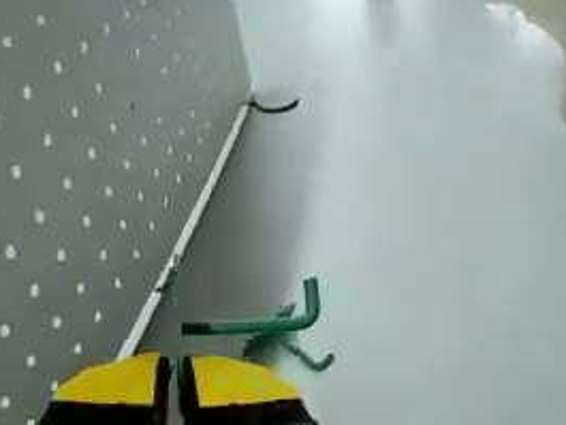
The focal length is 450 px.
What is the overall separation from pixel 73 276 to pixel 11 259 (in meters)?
0.047

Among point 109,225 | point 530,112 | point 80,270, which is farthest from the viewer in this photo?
point 530,112

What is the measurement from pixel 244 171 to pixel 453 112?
226mm

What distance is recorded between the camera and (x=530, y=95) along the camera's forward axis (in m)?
0.445

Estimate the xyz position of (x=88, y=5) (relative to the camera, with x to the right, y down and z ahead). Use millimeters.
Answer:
(-99, -109, 203)

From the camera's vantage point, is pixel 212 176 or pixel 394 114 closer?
pixel 212 176

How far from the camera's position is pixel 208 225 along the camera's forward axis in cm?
36.0

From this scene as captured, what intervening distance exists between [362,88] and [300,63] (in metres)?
0.114

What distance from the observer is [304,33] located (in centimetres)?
65.4

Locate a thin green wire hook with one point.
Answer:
(261, 325)

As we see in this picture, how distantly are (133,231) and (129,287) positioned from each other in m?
0.036

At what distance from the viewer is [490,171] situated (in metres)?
0.364

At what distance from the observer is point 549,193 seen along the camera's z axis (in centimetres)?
33.4

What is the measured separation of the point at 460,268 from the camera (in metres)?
0.297

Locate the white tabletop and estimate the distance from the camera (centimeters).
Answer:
(417, 178), 37.3 centimeters

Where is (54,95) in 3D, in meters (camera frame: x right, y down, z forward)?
(-0.106, -0.054, 0.186)

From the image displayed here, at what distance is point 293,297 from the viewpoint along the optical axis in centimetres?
29.8

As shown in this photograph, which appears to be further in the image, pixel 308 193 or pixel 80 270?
pixel 308 193

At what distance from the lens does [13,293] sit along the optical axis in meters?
0.170
